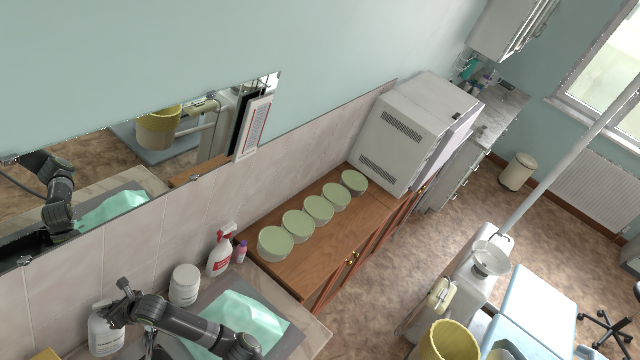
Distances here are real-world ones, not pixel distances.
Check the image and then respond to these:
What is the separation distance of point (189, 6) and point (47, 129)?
14.84 inches

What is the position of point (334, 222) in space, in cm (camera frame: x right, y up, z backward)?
(7.2, -21.2, -220.9)

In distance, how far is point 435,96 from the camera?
2.567m

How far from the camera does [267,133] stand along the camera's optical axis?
160.8 cm

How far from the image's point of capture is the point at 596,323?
11.715 ft

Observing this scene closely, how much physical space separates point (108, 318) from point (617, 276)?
15.310ft

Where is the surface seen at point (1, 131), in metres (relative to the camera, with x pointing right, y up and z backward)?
(-0.555, 0.085, -0.772)

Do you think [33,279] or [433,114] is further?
[433,114]

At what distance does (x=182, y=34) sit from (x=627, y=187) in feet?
15.726

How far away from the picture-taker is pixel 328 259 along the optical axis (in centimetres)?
201.8

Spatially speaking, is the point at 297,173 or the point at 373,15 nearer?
the point at 373,15

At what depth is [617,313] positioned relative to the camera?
3.871 metres

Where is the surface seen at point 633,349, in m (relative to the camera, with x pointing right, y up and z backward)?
(2.549, -1.378, -3.600)

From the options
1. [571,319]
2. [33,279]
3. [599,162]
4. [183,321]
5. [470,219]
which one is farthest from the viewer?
[599,162]

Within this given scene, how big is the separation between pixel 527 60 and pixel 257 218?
374.3 cm

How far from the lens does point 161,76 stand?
1.001 m

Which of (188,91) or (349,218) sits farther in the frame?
(349,218)

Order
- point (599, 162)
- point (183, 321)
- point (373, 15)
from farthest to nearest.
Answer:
point (599, 162), point (373, 15), point (183, 321)

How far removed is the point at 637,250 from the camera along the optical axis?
4303 millimetres

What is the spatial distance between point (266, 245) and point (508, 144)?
3950 mm

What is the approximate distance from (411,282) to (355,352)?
807 millimetres

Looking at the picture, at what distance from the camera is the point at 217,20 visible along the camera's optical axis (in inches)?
40.73

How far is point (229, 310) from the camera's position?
5.233ft
